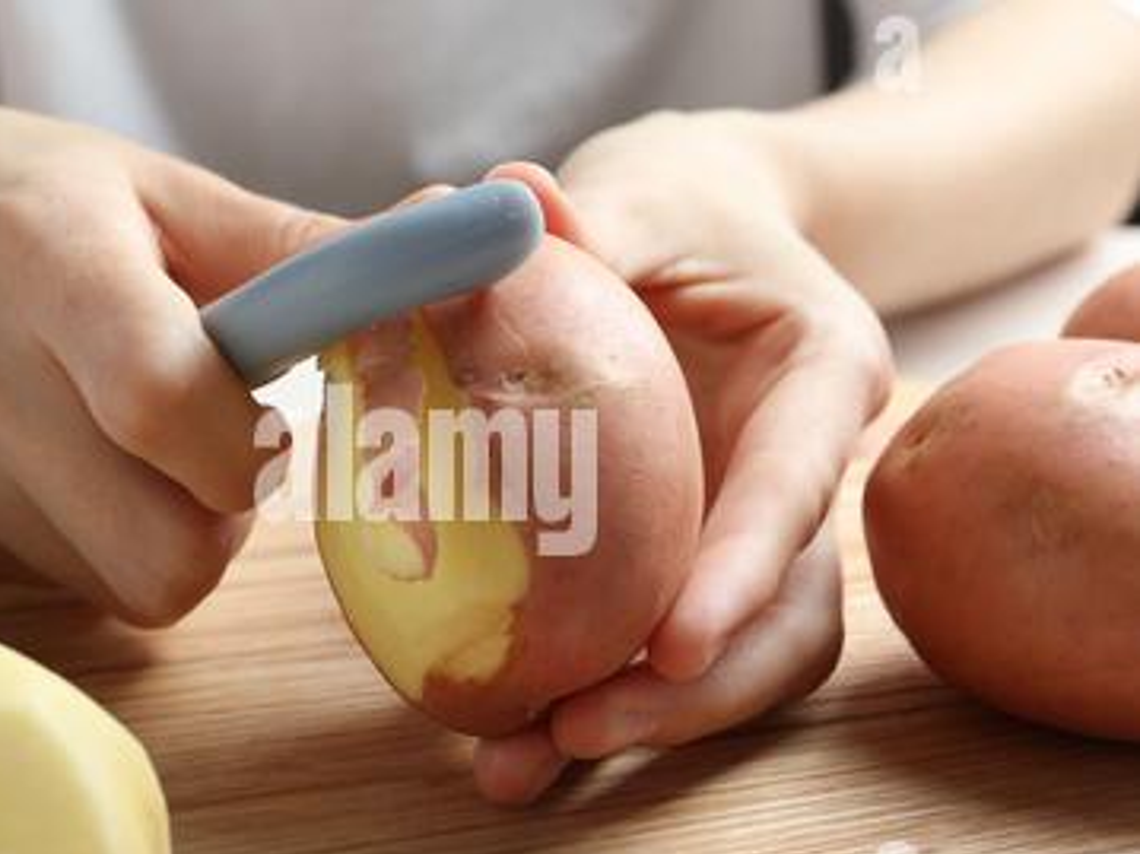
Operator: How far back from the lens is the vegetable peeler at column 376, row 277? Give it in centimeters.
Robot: 54.4 cm.
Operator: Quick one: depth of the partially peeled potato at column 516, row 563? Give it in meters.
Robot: 0.551 m.
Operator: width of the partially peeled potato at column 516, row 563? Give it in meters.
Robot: 0.065 m.
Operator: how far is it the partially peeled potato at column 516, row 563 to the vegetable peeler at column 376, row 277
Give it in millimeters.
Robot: 54 mm.
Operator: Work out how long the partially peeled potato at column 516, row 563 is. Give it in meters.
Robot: 0.093 m.
